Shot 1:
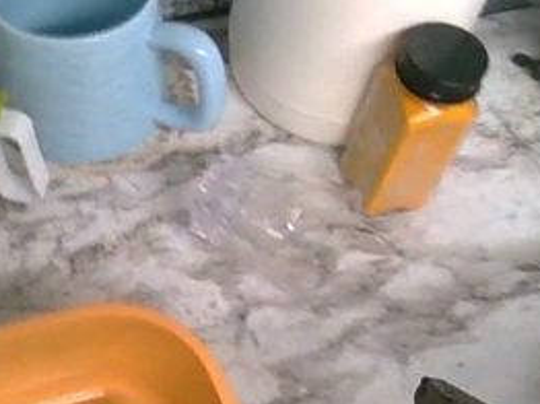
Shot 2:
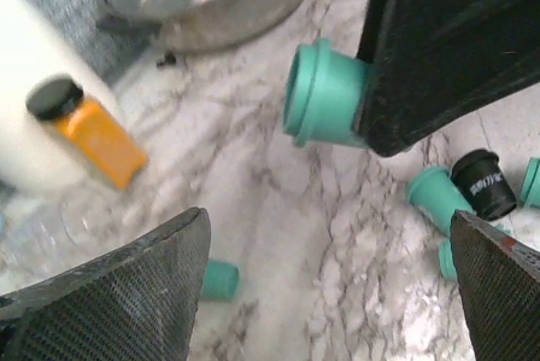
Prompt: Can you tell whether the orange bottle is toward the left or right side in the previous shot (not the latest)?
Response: right

